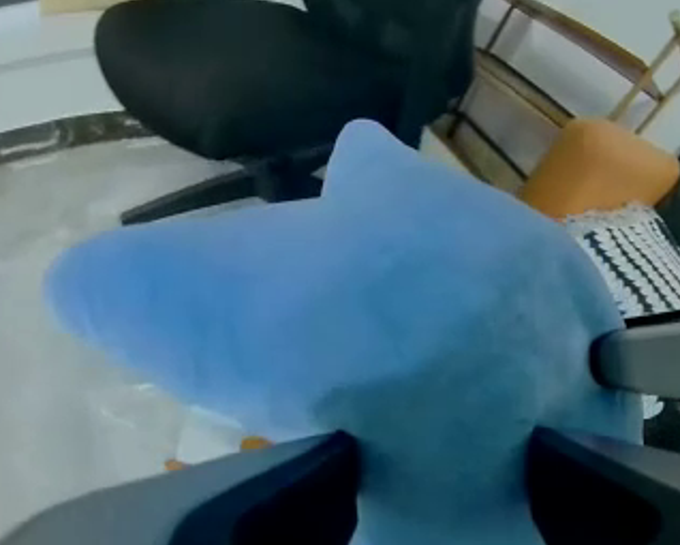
From this vantage point, how far off is the spot at (338, 460)? Tell me briefly.
The spot at (338, 460) sits 3.0 in from the camera.

From this vantage point, how far off is the spot at (597, 30)? Tell me briefly.
The spot at (597, 30) sits 25.1 in from the camera.

From this vantage point, how far off is the spot at (458, 443)? Tell me briefly.
The spot at (458, 443) sits 3.1 in from the camera.

From this vantage point, how far off is the spot at (415, 466)? Tell me briefly.
The spot at (415, 466) sits 3.2 in from the camera.

